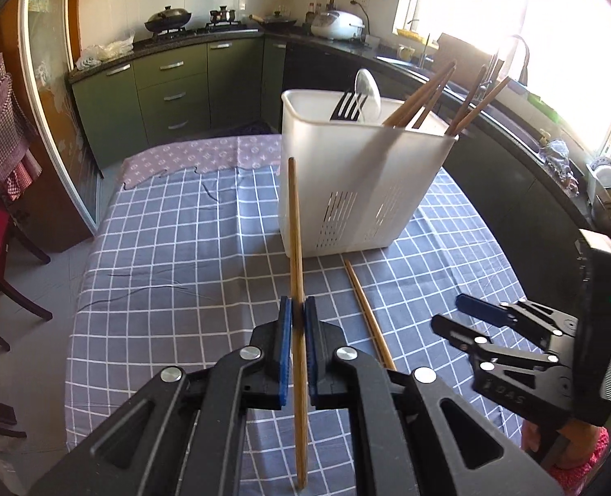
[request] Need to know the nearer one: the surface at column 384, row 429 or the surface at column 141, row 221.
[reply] The surface at column 384, row 429
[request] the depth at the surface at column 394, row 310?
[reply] 24.5 centimeters
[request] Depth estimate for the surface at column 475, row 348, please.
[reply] 13.5 centimeters
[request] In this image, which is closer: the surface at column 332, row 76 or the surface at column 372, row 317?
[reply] The surface at column 372, row 317
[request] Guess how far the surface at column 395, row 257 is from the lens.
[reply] 28.7 centimeters
